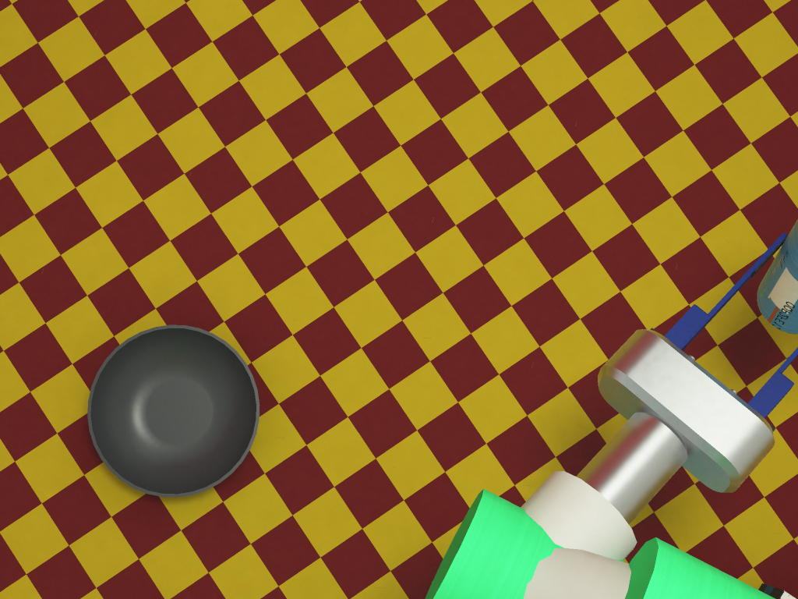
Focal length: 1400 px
Is the separation between the point at column 148, row 452 and the camera under 2.9 m? Yes or no?
Answer:
yes
How much more depth does the point at column 613, row 289 have than the point at column 616, row 451?
Answer:
0.44 m
The bowl at pixel column 173, row 411 is less than 0.6 m from camera, true? Yes or no?
Answer:
no
In the actual world, the bowl at pixel column 173, row 411 is how far from the point at column 613, row 289?
Answer:
0.43 m
How far does the camera sit from the point at column 63, row 435?
Answer:
1.30 m
Say the depth of the point at column 204, row 474.
Answer:
1.28 m
Give me the depth of the point at column 436, row 547.
Answer:
1.29 m
Distance, the point at column 616, row 451 to the point at column 148, row 452?
Answer:
0.55 m
